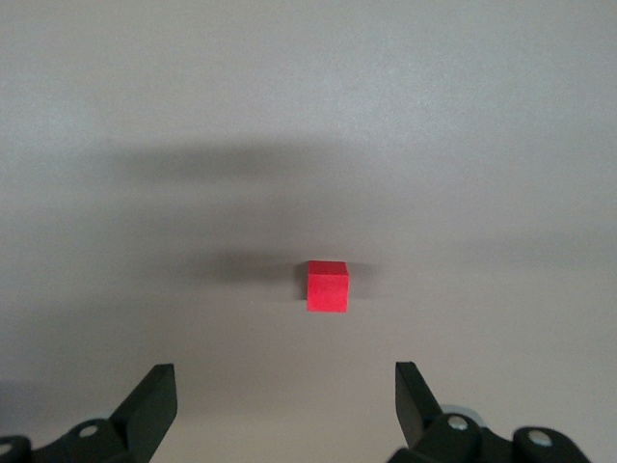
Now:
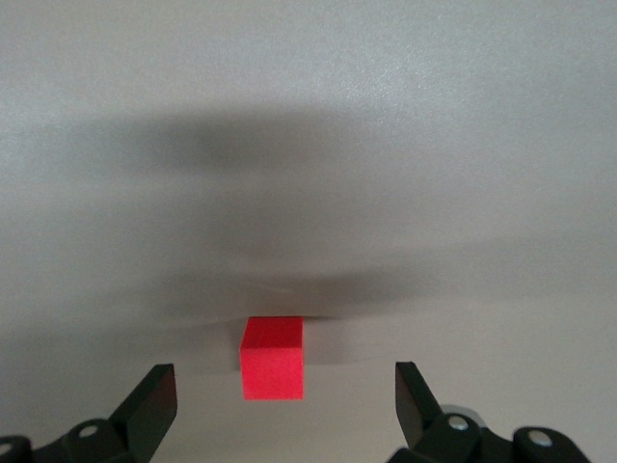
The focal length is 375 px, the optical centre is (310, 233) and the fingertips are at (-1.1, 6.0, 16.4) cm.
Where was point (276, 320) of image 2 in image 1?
[329, 262]
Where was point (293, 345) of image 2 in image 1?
[344, 274]
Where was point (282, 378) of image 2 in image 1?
[334, 296]
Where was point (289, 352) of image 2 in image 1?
[341, 278]
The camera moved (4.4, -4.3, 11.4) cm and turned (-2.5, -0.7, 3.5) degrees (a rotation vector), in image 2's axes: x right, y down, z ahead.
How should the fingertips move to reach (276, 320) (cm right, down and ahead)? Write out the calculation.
Match in image 1: (329, 262)
Lens distortion: small
With the camera's turn undone = (329, 262) rotated by (2.5, 0.7, -3.5) degrees = (335, 244)
Disparity in y = 244 - 320 = -76 px
Pixels from centre = 244 - 233 = 11 px
Depth = (focal length * move down - pixels from centre * move ahead) / disparity = (375 * (-4.3) - 11 * 11.4) / (-76) = (-1612.5 - 125.4) / (-76) = -1737.9 / (-76) = 22.9 cm
Right of the camera = (x - centre x) * depth / focal length = (276 - 310) * 22.9 / 375 = -2.1 cm
Down from the camera = (y - centre y) * depth / focal length = (320 - 233) * 22.9 / 375 = 5.3 cm
Offset = (right, down, depth) - fingertips = (-2.1, 5.3, 22.9) - (-1.1, 6.0, 16.4) = (-1.0, -0.7, 6.5) cm
Would closing now pinch that exact spot? no
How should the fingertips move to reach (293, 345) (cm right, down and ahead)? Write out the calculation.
Match in image 1: (344, 274)
Lens distortion: small
With the camera's turn undone = (344, 274) rotated by (2.5, 0.7, -3.5) degrees = (350, 255)
Disparity in y = 255 - 345 = -90 px
Pixels from centre = 255 - 233 = 22 px
Depth = (focal length * move down - pixels from centre * move ahead) / disparity = (375 * (-4.3) - 22 * 11.4) / (-90) = (-1612.5 - 250.8) / (-90) = -1863.3 / (-90) = 20.7 cm
Right of the camera = (x - centre x) * depth / focal length = (293 - 310) * 20.7 / 375 = -0.9 cm
Down from the camera = (y - centre y) * depth / focal length = (345 - 233) * 20.7 / 375 = 6.2 cm
Offset = (right, down, depth) - fingertips = (-0.9, 6.2, 20.7) - (-1.1, 6.0, 16.4) = (0.2, 0.2, 4.3) cm
Would closing now pinch that exact spot? no
